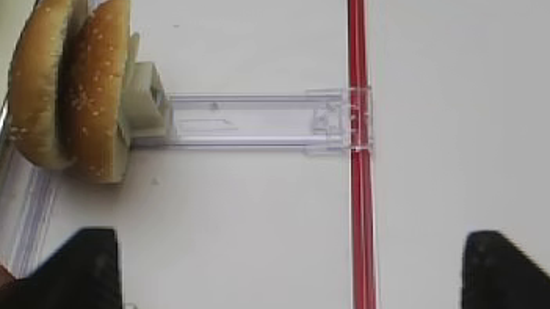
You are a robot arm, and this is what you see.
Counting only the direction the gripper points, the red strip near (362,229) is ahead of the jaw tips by 221 mm.
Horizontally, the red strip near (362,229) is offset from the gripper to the right.
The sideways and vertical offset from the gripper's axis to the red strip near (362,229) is 36 mm to the right and 133 mm down.
